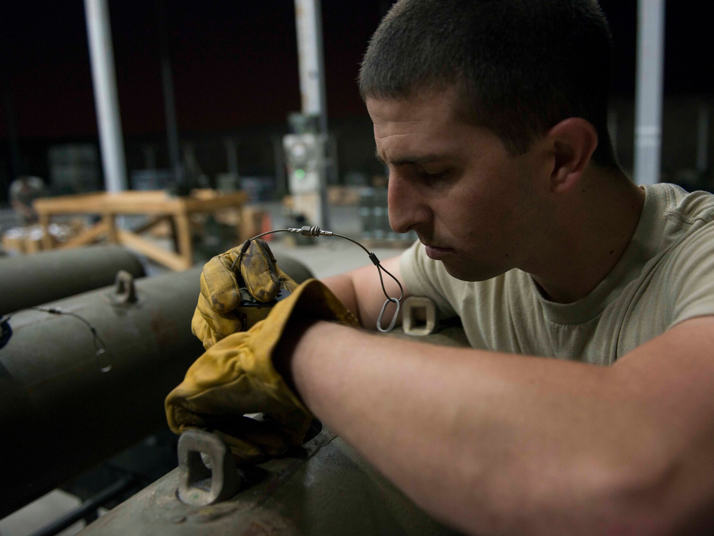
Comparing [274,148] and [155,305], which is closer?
[155,305]

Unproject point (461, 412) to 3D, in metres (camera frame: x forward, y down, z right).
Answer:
(0.59, 0.15, 0.11)

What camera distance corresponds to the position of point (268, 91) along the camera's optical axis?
12.3 metres

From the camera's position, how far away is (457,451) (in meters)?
0.58

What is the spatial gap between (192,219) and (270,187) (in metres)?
5.15

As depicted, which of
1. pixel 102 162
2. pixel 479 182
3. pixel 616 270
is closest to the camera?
pixel 479 182

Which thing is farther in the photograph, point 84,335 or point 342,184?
point 342,184

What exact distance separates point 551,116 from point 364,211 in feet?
16.6

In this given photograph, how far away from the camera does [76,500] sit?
2.33 m

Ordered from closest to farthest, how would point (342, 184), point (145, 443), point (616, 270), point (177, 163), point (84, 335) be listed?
point (616, 270) → point (84, 335) → point (145, 443) → point (177, 163) → point (342, 184)

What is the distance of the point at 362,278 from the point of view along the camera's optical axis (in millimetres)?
1411

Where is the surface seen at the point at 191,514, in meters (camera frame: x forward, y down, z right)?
(0.76, 0.34, -0.23)

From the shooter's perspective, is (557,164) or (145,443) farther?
(145,443)

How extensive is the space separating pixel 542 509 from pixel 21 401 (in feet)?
4.84

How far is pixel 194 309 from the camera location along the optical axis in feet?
7.02

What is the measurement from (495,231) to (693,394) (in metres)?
0.39

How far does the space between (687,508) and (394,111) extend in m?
0.63

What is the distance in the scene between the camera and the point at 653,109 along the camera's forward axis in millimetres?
4701

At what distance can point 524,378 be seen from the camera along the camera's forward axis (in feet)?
1.96

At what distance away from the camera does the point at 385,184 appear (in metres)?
8.80

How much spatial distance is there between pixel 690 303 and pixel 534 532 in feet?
1.24

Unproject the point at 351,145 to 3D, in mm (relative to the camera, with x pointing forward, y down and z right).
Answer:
(12976, -2875, -129)

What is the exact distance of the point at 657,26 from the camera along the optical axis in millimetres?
4536
